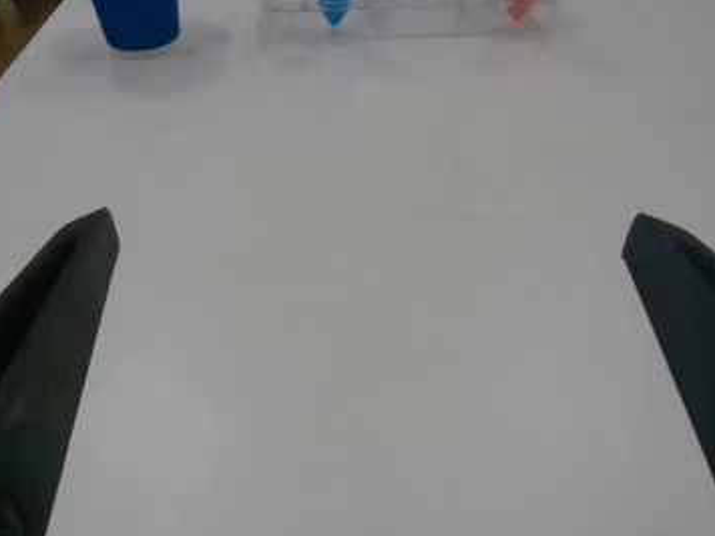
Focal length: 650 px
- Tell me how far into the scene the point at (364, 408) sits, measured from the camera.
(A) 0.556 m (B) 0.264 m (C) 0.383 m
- (B) 0.264 m
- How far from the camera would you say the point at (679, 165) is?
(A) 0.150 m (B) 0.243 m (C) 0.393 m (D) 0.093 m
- (C) 0.393 m
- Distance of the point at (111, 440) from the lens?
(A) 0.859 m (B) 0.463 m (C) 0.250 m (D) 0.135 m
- (C) 0.250 m
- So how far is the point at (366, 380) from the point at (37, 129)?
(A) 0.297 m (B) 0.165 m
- (A) 0.297 m
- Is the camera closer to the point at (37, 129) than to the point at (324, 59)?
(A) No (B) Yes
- (B) Yes
